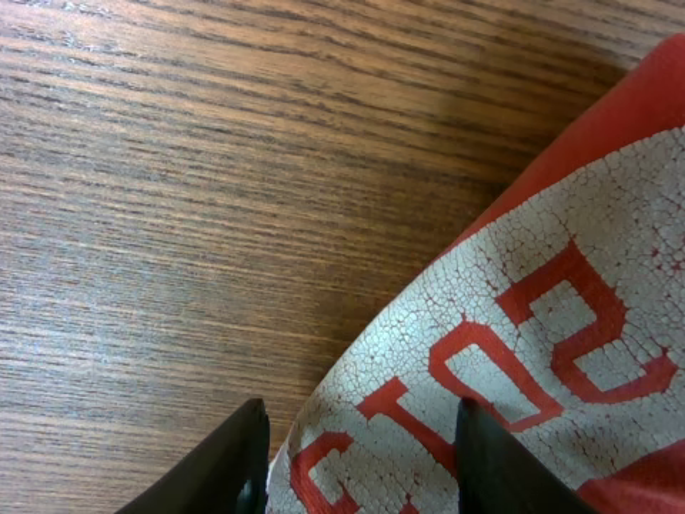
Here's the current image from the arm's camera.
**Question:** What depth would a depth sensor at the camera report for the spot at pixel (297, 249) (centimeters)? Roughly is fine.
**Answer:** Approximately 11 cm.

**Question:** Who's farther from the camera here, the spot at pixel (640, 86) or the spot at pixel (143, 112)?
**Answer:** It would be the spot at pixel (143, 112).

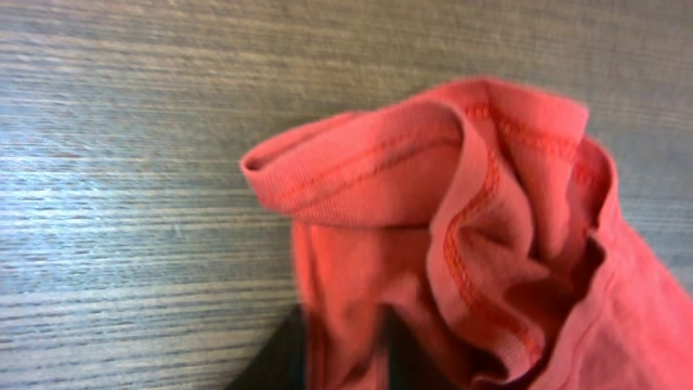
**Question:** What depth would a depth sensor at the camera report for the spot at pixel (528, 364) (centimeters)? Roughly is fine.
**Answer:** Approximately 10 cm.

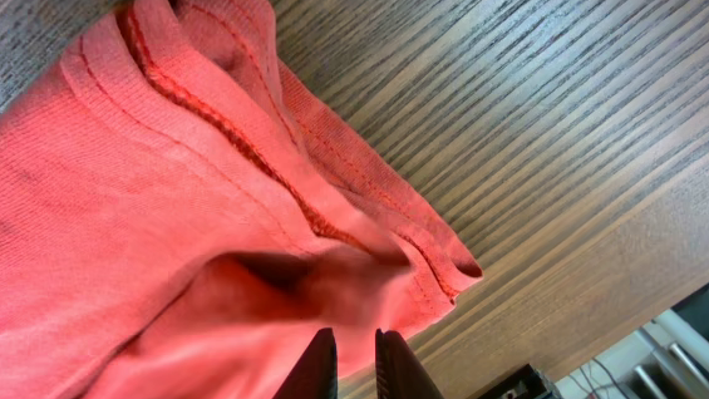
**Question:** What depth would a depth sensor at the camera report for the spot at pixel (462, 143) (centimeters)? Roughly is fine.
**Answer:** Approximately 14 cm.

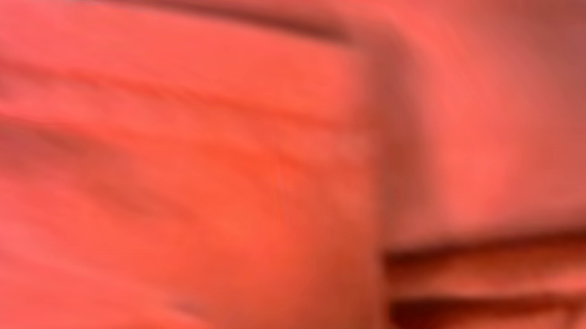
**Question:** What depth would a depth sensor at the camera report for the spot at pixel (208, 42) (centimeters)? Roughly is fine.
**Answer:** Approximately 9 cm.

